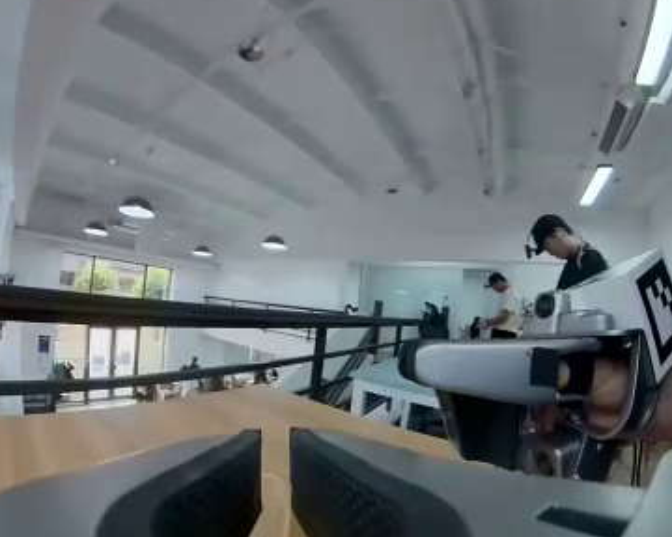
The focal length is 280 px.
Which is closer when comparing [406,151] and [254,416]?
[254,416]

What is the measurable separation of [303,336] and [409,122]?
17.138ft

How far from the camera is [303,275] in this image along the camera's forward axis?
7.155 metres

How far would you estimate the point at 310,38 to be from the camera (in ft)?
7.710

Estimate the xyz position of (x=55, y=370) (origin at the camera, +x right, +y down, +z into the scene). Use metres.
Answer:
(-6.887, 2.492, 4.642)

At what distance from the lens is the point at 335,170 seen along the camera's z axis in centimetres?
535.7

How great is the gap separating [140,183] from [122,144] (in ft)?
4.392

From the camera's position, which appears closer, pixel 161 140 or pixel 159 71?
pixel 159 71

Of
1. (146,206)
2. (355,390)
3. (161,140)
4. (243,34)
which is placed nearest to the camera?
(355,390)

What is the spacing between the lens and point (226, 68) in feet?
9.706

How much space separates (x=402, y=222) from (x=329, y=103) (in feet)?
10.363

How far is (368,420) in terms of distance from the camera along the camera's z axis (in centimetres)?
74.6

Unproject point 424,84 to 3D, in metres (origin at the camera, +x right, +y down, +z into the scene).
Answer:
(1.115, -2.185, 3.109)

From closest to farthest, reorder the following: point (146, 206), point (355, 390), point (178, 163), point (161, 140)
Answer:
1. point (355, 390)
2. point (146, 206)
3. point (161, 140)
4. point (178, 163)

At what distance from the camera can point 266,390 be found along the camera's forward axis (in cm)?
88.2

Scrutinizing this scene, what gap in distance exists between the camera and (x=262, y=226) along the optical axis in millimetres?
7594

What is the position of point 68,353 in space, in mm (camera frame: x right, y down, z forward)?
(-6804, 2140, 5081)

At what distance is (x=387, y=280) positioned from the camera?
6.765 metres

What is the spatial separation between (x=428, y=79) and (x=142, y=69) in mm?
3426

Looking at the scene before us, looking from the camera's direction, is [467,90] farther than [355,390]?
Yes

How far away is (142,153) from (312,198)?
3.888 metres

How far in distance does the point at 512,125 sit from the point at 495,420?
14.552ft

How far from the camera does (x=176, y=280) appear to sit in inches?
287.02
